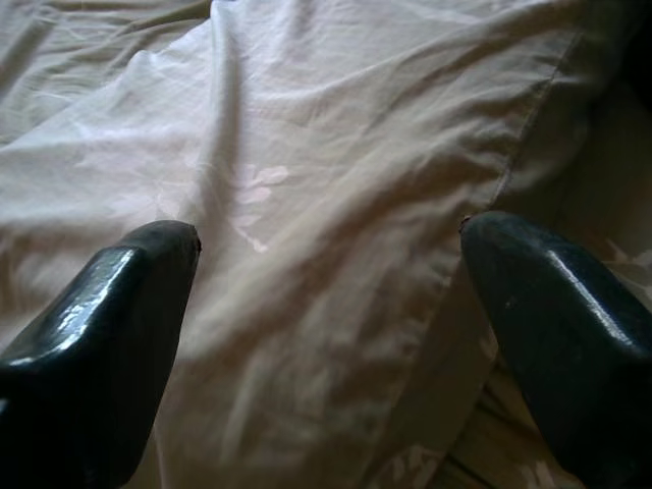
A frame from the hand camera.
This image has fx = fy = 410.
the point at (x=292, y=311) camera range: 17.0 cm
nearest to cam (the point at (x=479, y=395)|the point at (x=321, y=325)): the point at (x=321, y=325)
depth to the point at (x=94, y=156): 27.5 cm
